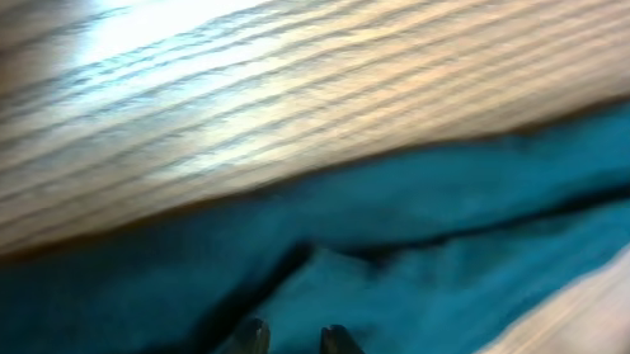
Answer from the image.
1. What's the length of the vector from pixel [19, 256] to pixel [147, 206]? In cm, please. A rough figure will do.
Roughly 3cm.
2. What's the length of the vector from pixel [95, 289] to pixel [385, 140]? In cm, please. A rough figure will do.
Roughly 11cm.
3. What's the length of the vector from pixel [362, 140] to pixel [88, 124]? In cm, please. A rough figure will do.
Roughly 9cm.
4. i need the depth for pixel [147, 206]
In cm, please. A rough figure will do.
Roughly 11cm.
5. Compute the depth of pixel [385, 140] in camera coordinates. In cm, please. A rough figure will do.
Roughly 15cm.
6. Need the farther of pixel [362, 140] and pixel [57, 156] from the camera.
Pixel [362, 140].
7. How much distance separates the camera from pixel [88, 124]? In cm, please. A rough figure will do.
Roughly 10cm.
8. What distance is pixel [19, 256] from the camera at? In cm, please. A rough figure will do.
Roughly 10cm.
